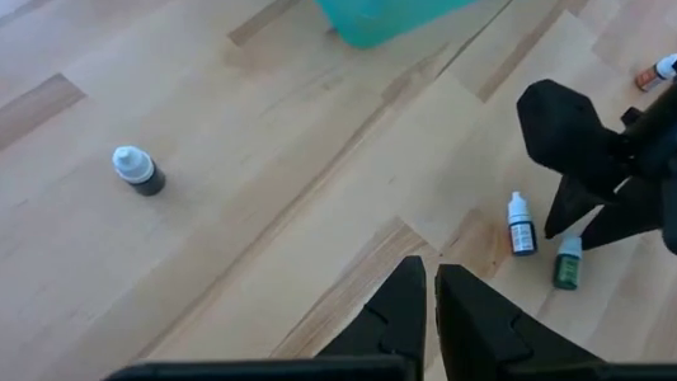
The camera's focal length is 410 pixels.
Suppose the bottle near (137, 170) gets bumped leftward in the photo. Does that move it toward the centre? no
Shove the small white cap near (573, 243) toward the bottle near (137, 170): does it go left or right in this picture? left
Trimming the image from the top edge downward, which of the bottle near (137, 170) or the small white cap near (573, 243) stays visible longer? the small white cap
Suppose the wrist-camera picture is spun 180 degrees. Of the small white cap near (573, 243) or the bottle near (137, 170), which ends up closer to the image's bottom? the bottle
